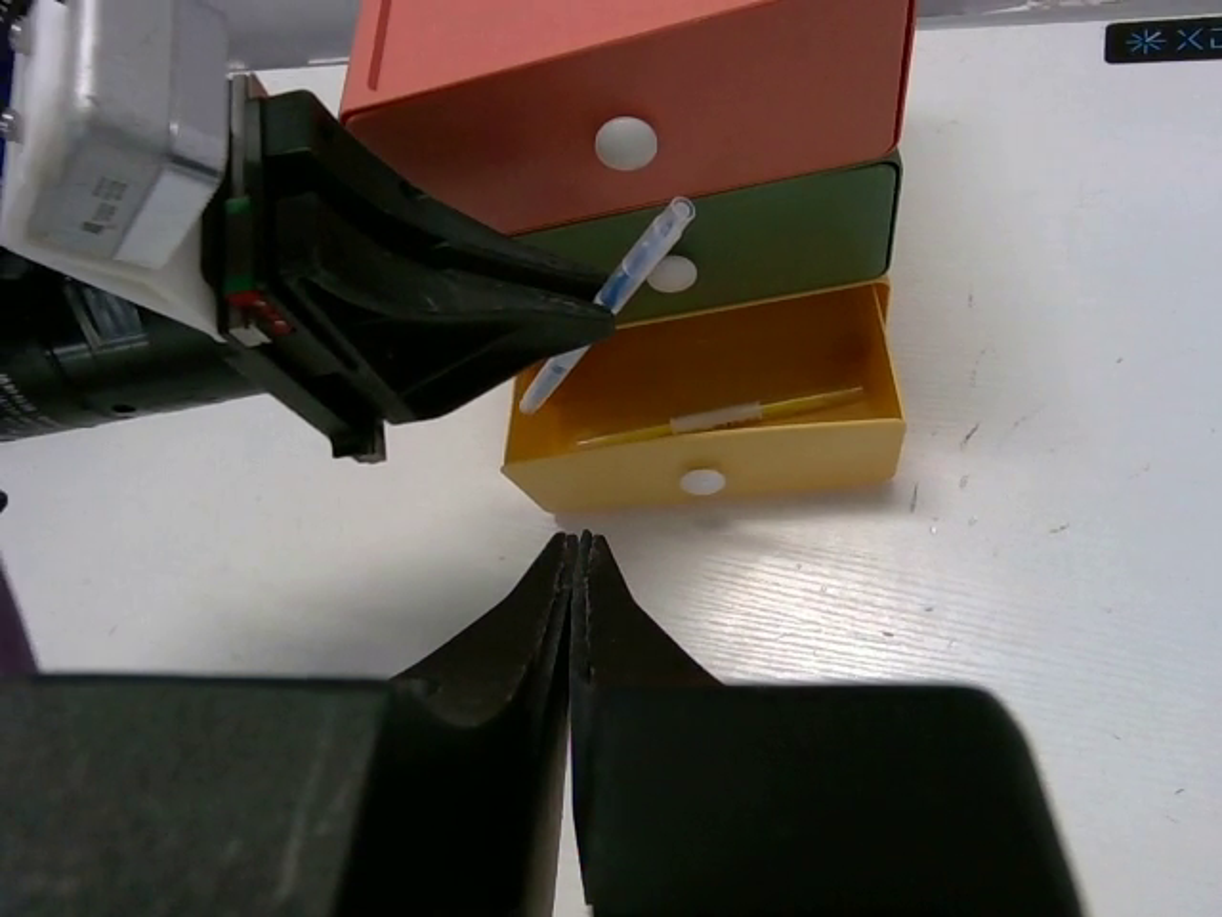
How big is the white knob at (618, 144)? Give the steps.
Physical size: about 2.1 cm
Endpoints: (596, 144), (657, 144)
Size in the image = 657 - 596 = 61 px
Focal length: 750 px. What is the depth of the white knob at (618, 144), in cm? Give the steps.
Depth = focal length * physical size / size in the image = 750 * 2.1 / 61 = 25.8 cm
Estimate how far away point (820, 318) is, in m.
0.413
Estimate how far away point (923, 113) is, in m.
0.460
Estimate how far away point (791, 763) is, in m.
0.032
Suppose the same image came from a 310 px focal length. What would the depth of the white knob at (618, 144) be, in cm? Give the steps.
Depth = focal length * physical size / size in the image = 310 * 2.1 / 61 = 10.7 cm
